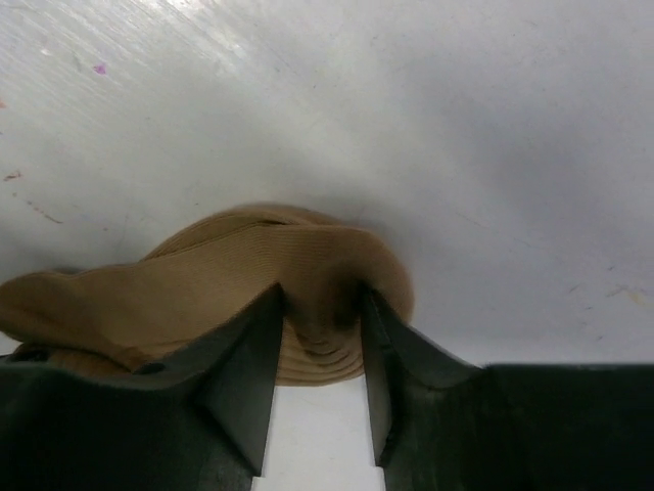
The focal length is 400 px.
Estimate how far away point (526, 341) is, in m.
0.15
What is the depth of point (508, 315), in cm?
14.8
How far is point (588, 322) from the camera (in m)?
0.14
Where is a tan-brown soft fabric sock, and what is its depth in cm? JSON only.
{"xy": [130, 314], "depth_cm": 16.6}
